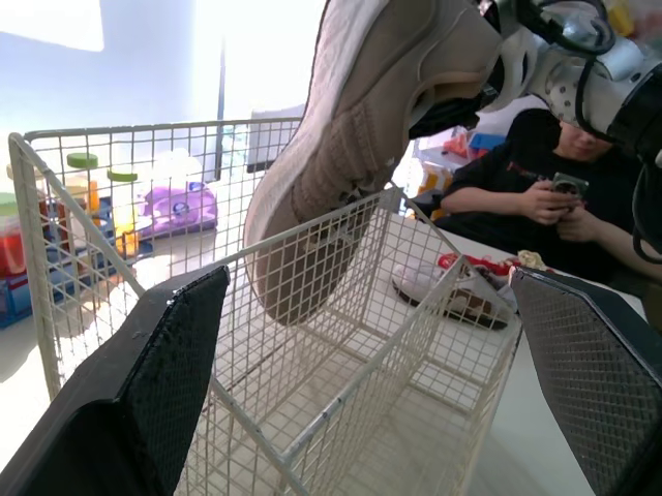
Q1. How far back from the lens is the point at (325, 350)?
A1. About 0.417 meters.

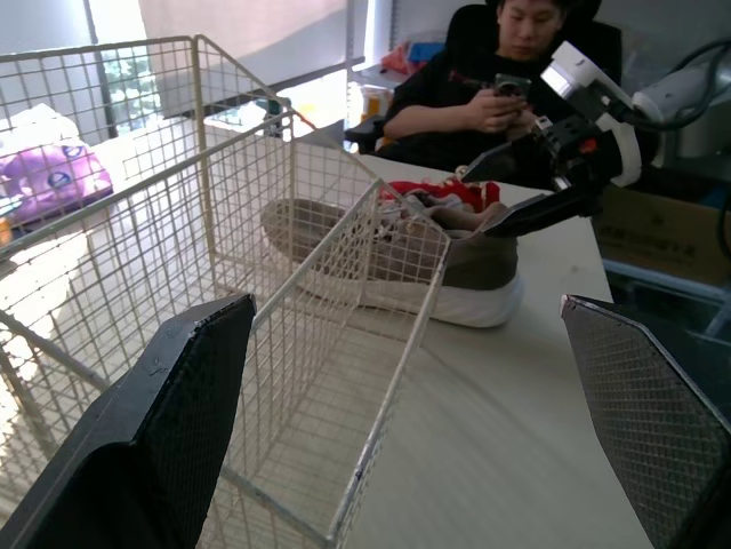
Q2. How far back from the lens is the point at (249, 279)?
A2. About 0.430 meters.

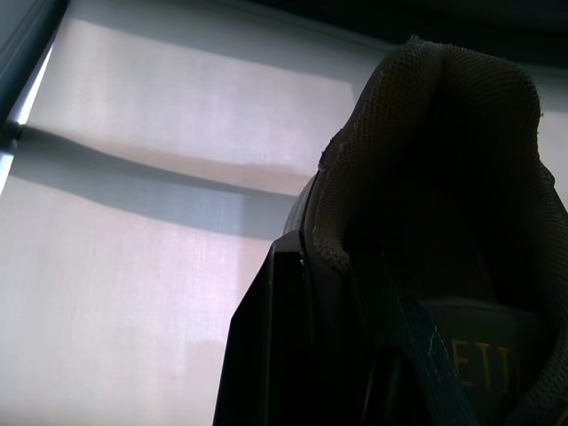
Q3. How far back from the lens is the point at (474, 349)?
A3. About 0.087 meters.

